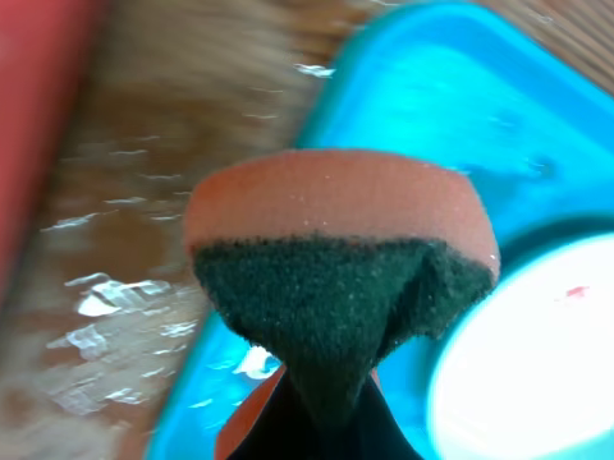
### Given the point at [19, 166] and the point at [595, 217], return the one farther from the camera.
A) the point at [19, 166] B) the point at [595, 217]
B)

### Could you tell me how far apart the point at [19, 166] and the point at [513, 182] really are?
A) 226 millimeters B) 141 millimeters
A)

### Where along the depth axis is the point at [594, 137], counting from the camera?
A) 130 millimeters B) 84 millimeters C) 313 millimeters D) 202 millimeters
D)

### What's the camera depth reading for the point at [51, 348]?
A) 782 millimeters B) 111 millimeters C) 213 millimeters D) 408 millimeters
C)

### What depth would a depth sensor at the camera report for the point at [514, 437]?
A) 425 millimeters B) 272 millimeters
B)

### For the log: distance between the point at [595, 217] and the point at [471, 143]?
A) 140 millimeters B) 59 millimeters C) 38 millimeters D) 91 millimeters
D)

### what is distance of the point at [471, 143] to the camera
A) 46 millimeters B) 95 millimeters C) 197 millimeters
C)

